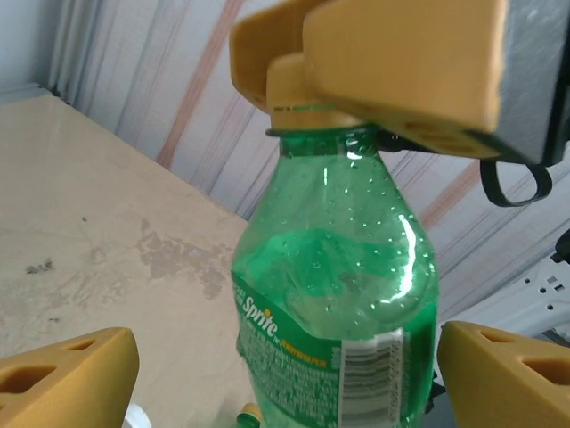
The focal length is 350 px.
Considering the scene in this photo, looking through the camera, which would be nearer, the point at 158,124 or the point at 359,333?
the point at 359,333

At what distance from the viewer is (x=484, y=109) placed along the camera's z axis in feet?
0.21

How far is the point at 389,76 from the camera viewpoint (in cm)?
6.6

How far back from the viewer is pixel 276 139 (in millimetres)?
686

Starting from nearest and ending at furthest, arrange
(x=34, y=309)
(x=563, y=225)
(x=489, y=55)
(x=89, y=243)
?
(x=489, y=55)
(x=34, y=309)
(x=89, y=243)
(x=563, y=225)

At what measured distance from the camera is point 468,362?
0.260 ft

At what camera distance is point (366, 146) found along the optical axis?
0.273ft

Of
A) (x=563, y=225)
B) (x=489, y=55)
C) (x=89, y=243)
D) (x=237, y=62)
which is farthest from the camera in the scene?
(x=563, y=225)

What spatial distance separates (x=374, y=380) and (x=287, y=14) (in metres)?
0.09

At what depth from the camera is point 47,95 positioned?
65.8 centimetres

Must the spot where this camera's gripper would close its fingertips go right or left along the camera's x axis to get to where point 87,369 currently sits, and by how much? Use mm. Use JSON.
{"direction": "left", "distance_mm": 42}

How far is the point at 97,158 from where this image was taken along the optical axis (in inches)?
23.91

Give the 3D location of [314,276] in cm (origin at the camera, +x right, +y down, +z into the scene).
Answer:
(0.8, 1.5, 8.1)

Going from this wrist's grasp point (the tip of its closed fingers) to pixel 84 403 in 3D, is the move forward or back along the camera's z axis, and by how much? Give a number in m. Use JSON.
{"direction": "back", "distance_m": 0.022}

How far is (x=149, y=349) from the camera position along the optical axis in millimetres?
416

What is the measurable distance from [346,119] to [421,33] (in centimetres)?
2.2

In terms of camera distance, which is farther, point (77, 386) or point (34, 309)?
point (34, 309)

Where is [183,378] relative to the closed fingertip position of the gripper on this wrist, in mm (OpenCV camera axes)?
(-118, 165, 319)

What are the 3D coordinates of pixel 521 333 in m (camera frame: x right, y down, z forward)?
(0.267, 0.135, 0.382)

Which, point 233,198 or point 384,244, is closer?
point 384,244

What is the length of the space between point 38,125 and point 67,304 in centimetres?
35.7

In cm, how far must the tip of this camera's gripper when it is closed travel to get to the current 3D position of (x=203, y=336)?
41.0

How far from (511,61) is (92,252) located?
511 millimetres

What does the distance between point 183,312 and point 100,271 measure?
0.400 feet

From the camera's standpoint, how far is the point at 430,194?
0.64 meters

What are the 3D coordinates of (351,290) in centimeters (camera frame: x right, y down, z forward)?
(1.6, 1.8, 7.9)

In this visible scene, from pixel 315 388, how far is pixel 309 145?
58mm
